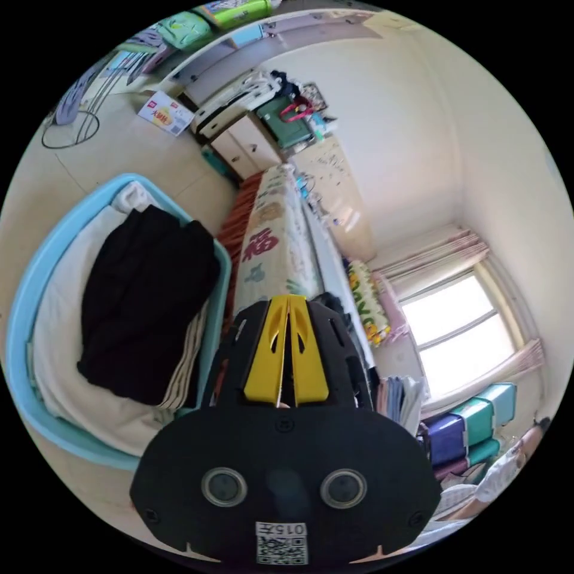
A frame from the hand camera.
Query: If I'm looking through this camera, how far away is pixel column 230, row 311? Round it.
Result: ~39 cm.
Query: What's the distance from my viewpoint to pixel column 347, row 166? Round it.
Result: ~151 cm.
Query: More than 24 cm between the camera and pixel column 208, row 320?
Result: Yes.
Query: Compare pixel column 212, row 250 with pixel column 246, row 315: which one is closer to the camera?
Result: Pixel column 246, row 315.
